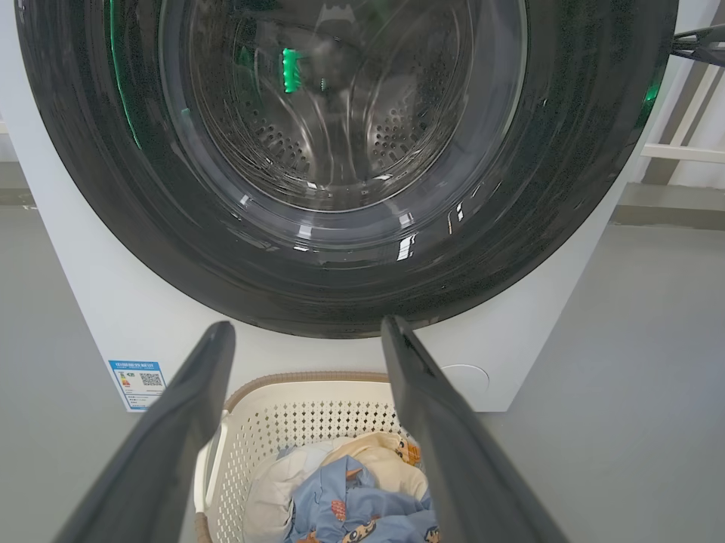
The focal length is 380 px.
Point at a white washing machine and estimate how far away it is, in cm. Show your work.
Position in the image: (314, 167)
Opposite edges: (38, 205), (614, 205)
Size in the image = 614 - 38 = 576 px
Real size ≈ 56.9 cm
Depth = focal length × real size / size in the image = 380 × 56.9 / 576 = 37.5 cm
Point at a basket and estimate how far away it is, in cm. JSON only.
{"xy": [294, 408], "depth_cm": 49.1}
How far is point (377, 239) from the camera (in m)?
0.401
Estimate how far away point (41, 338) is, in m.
0.688
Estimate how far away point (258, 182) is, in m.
0.382
